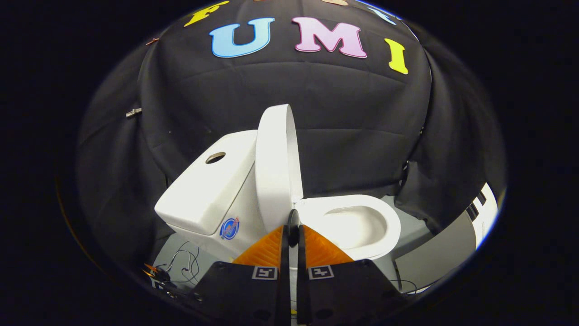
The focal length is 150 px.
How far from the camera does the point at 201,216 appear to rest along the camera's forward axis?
147 mm

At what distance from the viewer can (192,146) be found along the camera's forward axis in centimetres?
68.4

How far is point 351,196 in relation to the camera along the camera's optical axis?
57.3 centimetres

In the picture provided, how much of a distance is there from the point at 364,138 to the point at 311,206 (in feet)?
1.764

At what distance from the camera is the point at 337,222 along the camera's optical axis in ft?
1.719

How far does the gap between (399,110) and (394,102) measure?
0.073 m

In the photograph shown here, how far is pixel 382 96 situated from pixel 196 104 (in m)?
0.971

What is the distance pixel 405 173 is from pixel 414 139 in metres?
0.350

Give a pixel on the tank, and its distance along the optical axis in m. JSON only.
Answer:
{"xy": [206, 183], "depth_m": 0.202}

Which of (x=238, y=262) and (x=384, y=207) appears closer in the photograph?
(x=238, y=262)

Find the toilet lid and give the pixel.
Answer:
[273, 163]

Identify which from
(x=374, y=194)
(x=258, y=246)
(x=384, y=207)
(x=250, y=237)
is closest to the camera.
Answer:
(x=258, y=246)

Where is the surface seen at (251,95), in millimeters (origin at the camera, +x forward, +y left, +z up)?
(567, 189, 365)

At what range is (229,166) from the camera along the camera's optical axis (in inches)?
9.56

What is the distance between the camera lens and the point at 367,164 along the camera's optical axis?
0.872m

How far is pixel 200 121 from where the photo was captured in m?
0.603

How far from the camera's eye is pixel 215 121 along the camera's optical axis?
0.620 metres

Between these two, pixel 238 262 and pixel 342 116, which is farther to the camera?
pixel 342 116

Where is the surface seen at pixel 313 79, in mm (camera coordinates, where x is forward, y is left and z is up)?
(542, -91, 449)
